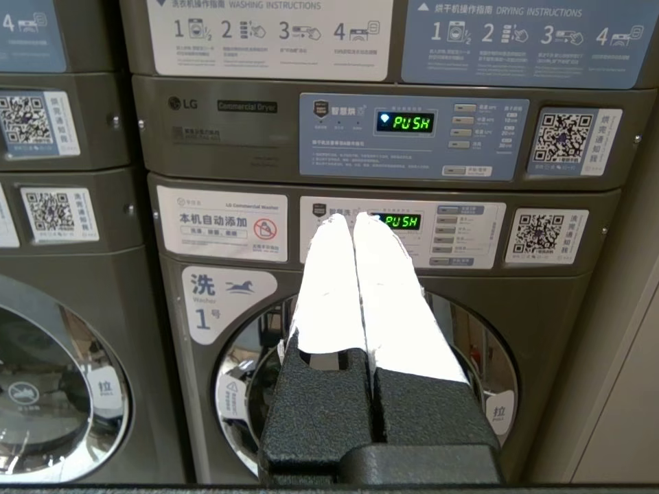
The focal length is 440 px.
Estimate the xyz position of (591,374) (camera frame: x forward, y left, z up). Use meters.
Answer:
(0.797, -0.459, -0.224)

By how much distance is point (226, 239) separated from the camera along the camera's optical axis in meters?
0.65

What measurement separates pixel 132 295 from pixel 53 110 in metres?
0.31

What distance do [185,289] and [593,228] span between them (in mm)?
609

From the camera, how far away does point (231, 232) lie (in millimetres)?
642

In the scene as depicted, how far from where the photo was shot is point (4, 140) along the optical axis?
593 millimetres

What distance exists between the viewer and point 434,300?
68.6cm

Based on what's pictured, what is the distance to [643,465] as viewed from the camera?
84.2 centimetres

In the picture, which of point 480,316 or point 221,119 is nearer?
point 221,119

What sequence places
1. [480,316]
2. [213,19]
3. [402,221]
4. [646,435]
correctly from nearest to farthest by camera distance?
[213,19] < [402,221] < [480,316] < [646,435]

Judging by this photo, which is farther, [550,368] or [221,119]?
[550,368]

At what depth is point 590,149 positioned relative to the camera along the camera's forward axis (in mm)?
585

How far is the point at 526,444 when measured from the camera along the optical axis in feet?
2.87

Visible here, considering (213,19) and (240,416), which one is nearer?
(213,19)

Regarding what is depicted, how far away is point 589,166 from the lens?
0.60m

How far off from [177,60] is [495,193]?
0.44m

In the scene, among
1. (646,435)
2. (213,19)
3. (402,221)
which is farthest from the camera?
(646,435)

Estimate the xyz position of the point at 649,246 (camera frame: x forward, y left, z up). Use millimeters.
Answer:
(672, -471, 0)

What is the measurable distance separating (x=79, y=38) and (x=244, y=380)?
564 mm

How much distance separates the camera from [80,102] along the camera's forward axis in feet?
1.92

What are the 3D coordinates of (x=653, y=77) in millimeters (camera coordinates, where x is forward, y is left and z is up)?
(555, -394, 207)

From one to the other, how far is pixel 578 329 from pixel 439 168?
43.6 centimetres

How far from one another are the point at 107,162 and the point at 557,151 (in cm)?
61.3
